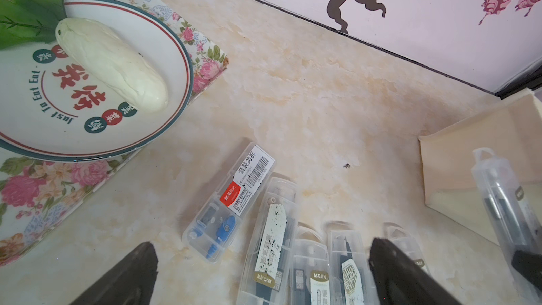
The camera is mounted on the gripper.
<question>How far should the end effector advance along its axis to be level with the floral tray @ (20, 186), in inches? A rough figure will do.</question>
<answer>Approx. 3 inches.</answer>
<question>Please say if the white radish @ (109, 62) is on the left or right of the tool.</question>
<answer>It's left for the white radish @ (109, 62).</answer>
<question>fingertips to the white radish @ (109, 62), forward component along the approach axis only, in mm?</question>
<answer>Close to 157 millimeters.</answer>
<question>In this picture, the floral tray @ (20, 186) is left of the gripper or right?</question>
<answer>Easy: left.</answer>
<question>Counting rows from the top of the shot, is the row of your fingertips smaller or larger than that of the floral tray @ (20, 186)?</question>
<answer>The row number is larger for the fingertips.</answer>
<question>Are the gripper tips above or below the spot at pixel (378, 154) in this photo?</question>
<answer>The gripper tips appear below the spot at pixel (378, 154) in the photo.</answer>
